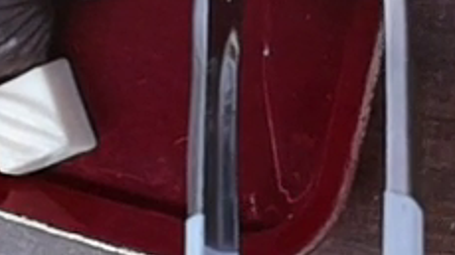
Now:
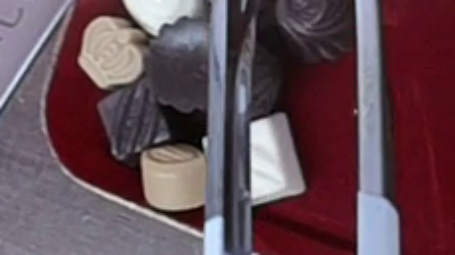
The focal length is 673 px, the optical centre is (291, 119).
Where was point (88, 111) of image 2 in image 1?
out of view
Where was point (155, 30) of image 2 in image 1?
out of view
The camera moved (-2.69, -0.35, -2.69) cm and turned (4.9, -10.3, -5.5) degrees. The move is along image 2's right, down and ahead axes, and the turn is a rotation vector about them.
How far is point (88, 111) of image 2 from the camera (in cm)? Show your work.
Same point in image 1: out of view, so can't triangulate
Depth by eye ≈ 22.9 cm
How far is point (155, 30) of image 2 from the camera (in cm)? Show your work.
Same point in image 1: out of view, so can't triangulate
Depth by eye ≈ 22.4 cm
